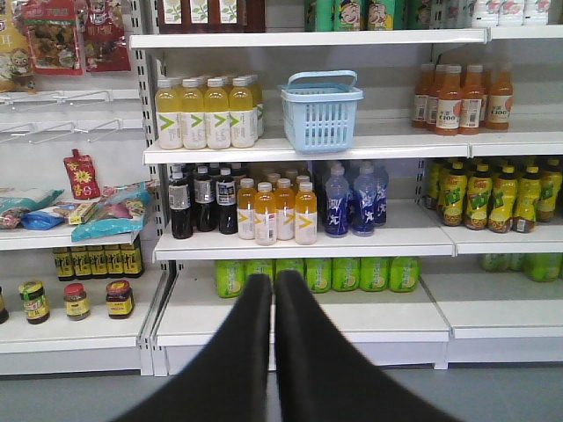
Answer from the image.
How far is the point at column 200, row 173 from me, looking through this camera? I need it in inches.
Looks like 53.2in.
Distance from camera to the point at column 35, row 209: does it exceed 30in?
yes
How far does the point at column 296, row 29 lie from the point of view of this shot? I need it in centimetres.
The point at column 296, row 29 sits about 132.6cm away.
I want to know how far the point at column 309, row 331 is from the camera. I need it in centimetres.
The depth is 8.8cm.
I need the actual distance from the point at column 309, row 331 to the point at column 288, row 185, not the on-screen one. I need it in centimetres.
It's about 112.5cm.
